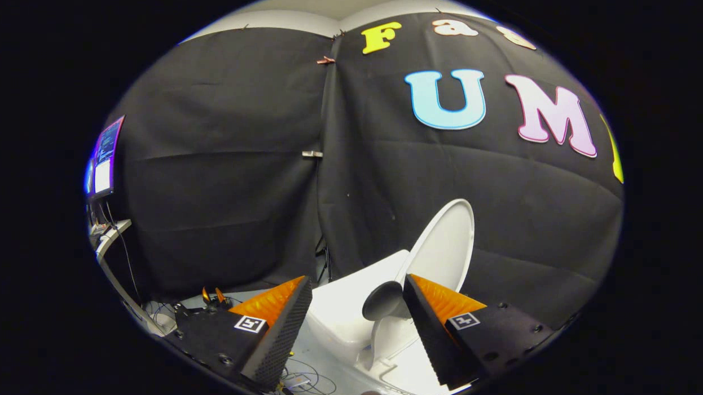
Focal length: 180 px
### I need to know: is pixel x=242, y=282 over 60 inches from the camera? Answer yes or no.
no

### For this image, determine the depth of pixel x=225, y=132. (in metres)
0.639 metres.

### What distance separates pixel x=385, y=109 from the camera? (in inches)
Roughly 30.0 inches from the viewpoint.

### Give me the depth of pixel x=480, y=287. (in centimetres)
Estimated at 50.8 centimetres.

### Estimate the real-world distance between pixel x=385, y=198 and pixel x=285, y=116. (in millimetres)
Around 679 millimetres, point to point.

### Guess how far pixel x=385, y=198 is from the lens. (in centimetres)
The depth is 84.7 centimetres.

